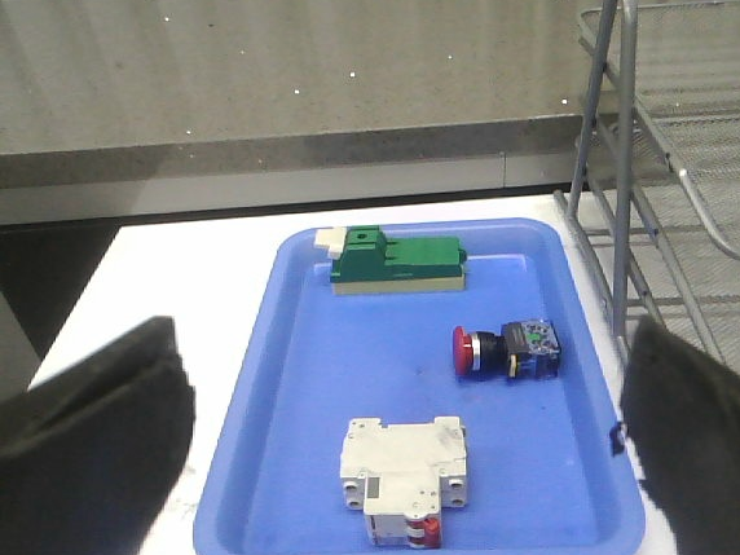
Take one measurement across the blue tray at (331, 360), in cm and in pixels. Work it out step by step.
Real size ≈ 25.6 cm
Opposite edges: (236, 390), (606, 389)
Size in the image = sqrt((606 - 236)^2 + (390 - 389)^2) = 370 px
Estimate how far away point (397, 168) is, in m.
0.672
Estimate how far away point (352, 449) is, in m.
0.393
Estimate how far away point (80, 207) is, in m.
0.684
